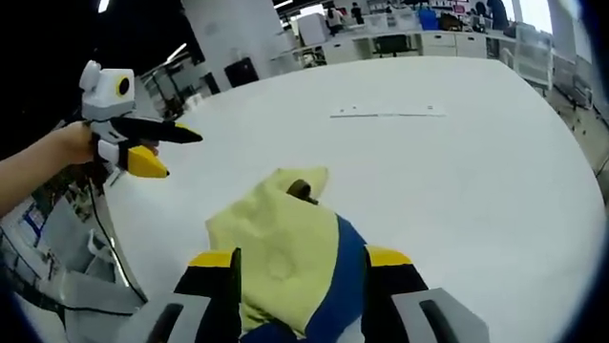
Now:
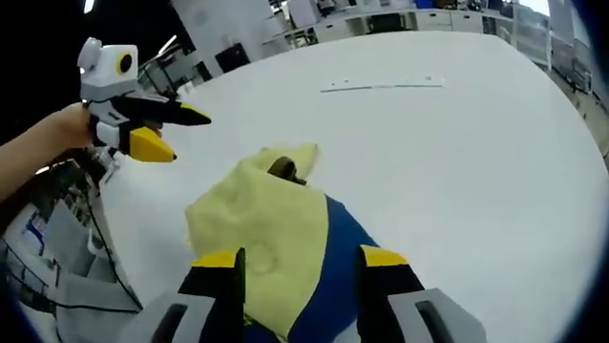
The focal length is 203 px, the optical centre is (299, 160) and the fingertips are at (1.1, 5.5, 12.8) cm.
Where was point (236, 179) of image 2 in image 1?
[257, 197]
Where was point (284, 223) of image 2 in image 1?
[301, 236]
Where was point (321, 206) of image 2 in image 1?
[332, 223]
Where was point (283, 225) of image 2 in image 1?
[300, 238]
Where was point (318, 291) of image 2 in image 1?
[330, 294]
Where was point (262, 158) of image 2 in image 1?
[281, 180]
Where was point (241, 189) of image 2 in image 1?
[263, 207]
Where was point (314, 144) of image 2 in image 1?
[325, 168]
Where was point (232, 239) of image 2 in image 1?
[254, 250]
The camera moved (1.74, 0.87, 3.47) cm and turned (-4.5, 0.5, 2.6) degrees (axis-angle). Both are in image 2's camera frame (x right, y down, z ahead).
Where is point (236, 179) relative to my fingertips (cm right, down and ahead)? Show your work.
Same point in image 1: (257, 197)
Lens distortion: too large to triangulate
Estimated depth ≈ 21.6 cm
Right of the camera ≈ -7.1 cm
Down from the camera ≈ 2.0 cm
Offset = (right, down, depth) - fingertips = (-7.1, 2.0, 21.6) - (1.1, 5.5, 12.8) = (-8.2, -3.5, 8.8) cm
Is that point where the fingertips would close? no
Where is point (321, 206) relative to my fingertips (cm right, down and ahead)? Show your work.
Same point in image 1: (332, 223)
Lens distortion: too large to triangulate
Estimated depth ≈ 18.4 cm
Right of the camera = (x - centre x) · depth / focal length = (321 - 299) · 18.4 / 203 = 2.0 cm
Down from the camera = (y - centre y) · depth / focal length = (206 - 160) · 18.4 / 203 = 4.2 cm
Offset = (right, down, depth) - fingertips = (2.0, 4.2, 18.4) - (1.1, 5.5, 12.8) = (0.9, -1.3, 5.6) cm
Is that point where the fingertips would close? no
